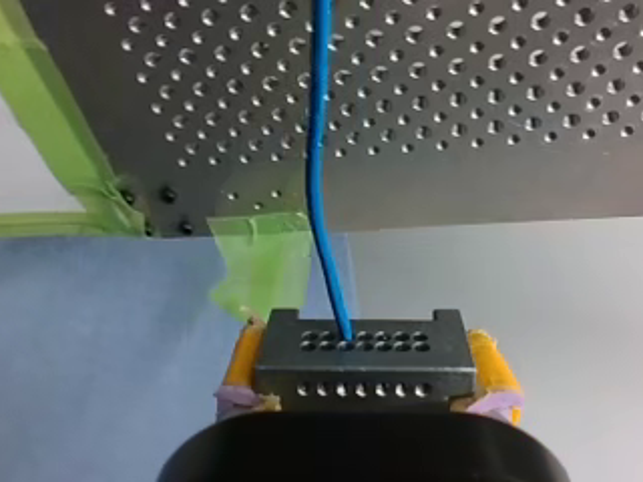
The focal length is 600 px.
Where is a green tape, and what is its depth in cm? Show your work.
Location: (262, 242)
Edge pixels: (227, 267), (307, 265)
Apparent span = √((307 - 227)² + (267 - 265)²) = 80 px
True span ≈ 5.9 cm
Distance = focal length · true span / apparent span = 600 · 5.9 / 80 = 44.2 cm
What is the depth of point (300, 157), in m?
0.367
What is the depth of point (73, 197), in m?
0.418
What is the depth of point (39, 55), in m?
0.330
